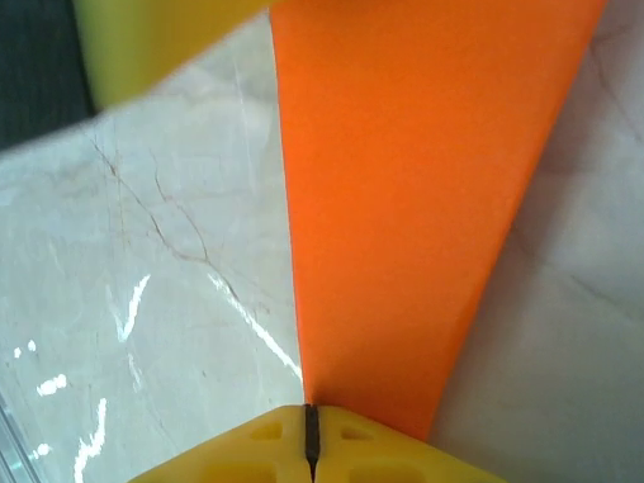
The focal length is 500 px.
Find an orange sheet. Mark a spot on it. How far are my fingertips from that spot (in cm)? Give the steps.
Where the fingertips would meet: pixel (315, 435), depth ≈ 9.3 cm
Orange sheet: pixel (430, 55), depth ≈ 6.0 cm
Ahead = object depth - fingertip depth = 6.0 - 9.3 = -3.3 cm
Right of the fingertips ≈ 1.3 cm
Down from the fingertips ≈ -5.8 cm
Distance = √(ahead² + right² + down²) = √((-3.3)² + 1.3² + (-5.8)²) = 6.8 cm
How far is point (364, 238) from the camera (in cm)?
7.2
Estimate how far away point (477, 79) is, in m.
0.06
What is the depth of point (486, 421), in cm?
7.4
